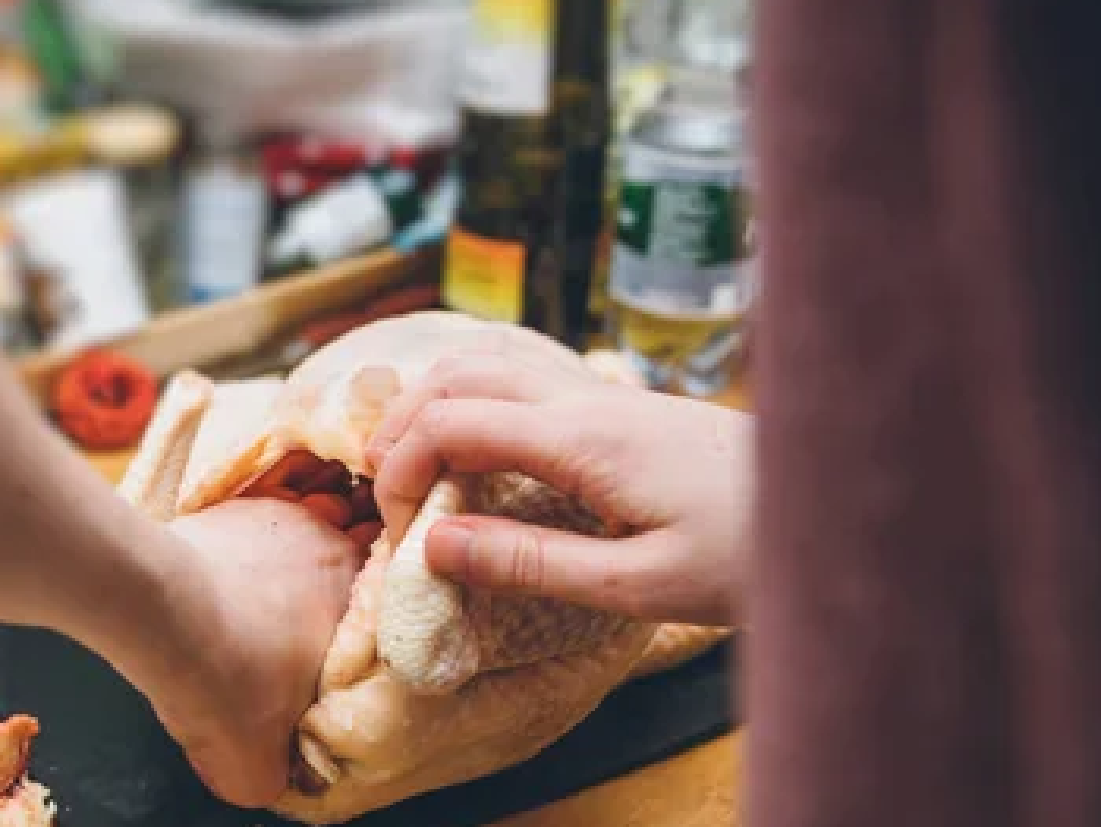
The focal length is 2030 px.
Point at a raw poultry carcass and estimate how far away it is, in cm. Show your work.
Position in the image: (404, 621)
Edge pixels: (278, 382), (523, 759)
Size in pixels = sqrt((523 - 278)^2 + (759 - 382)^2) = 450 px
Physical size: about 18.0 cm
Distance from the camera = focal length * physical size / size in pixels = 2030 * 18.0 / 450 = 81.2 cm
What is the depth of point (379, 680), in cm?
78.5
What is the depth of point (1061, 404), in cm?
49.2
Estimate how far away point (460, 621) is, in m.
0.765
